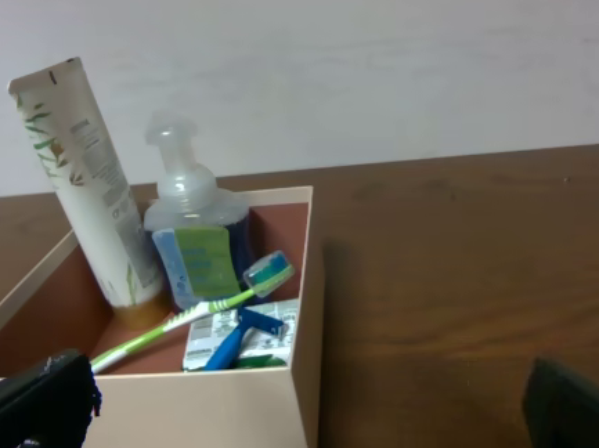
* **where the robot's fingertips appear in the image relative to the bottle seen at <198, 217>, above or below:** Below
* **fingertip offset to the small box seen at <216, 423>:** 0.043 m left / 0.107 m down / 0.087 m forward
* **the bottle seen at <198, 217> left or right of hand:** Left
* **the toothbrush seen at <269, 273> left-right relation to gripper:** Left
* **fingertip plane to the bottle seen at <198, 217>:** 0.215 m
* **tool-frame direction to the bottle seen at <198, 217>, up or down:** Down
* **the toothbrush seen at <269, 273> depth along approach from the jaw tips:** 0.218 m
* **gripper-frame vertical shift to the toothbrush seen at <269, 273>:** 0.098 m down
